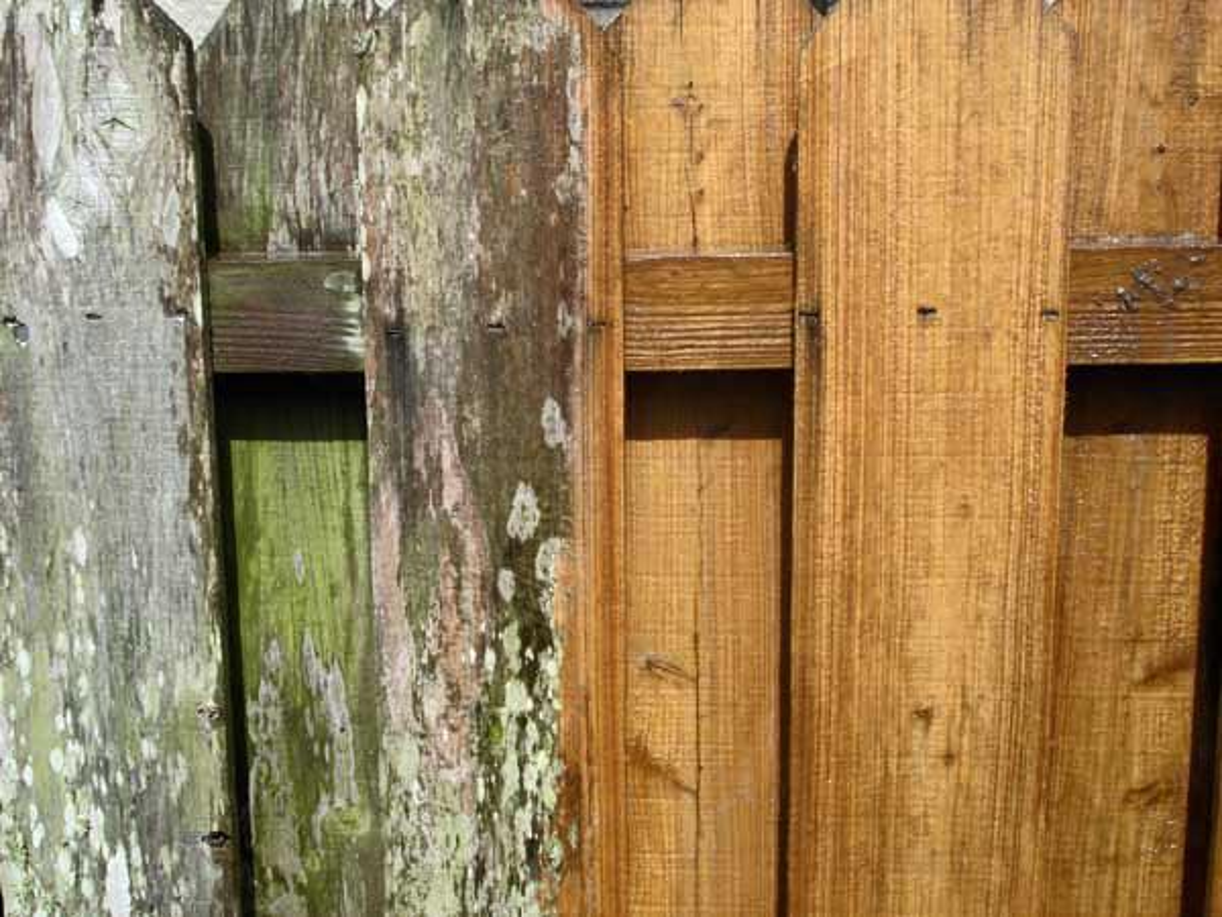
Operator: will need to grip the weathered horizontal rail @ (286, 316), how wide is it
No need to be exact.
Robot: 6cm
